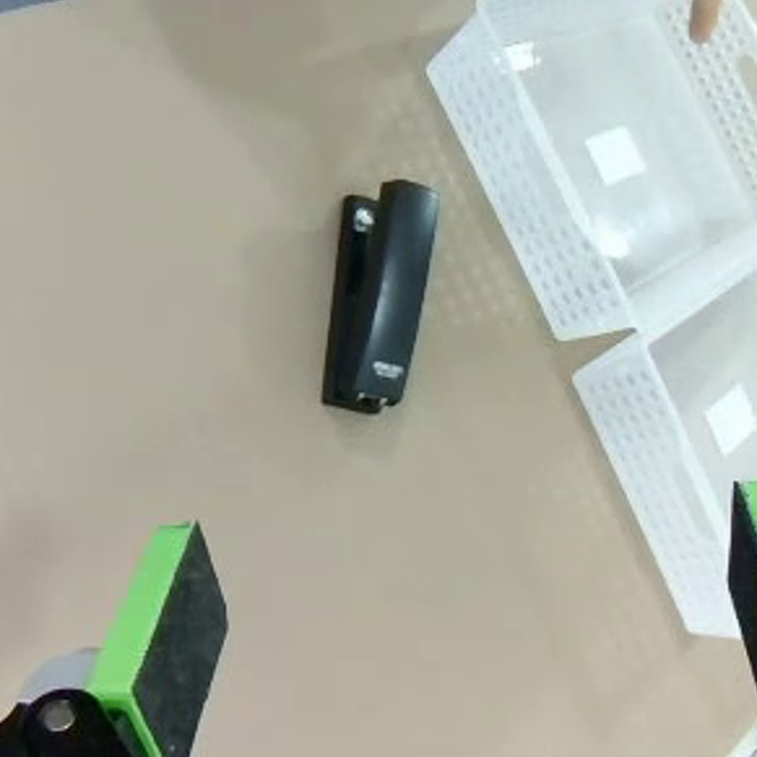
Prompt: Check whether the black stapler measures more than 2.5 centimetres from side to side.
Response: yes

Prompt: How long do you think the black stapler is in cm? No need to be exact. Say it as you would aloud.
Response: twelve centimetres

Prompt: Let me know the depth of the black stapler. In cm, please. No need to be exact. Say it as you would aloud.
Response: forty-seven centimetres

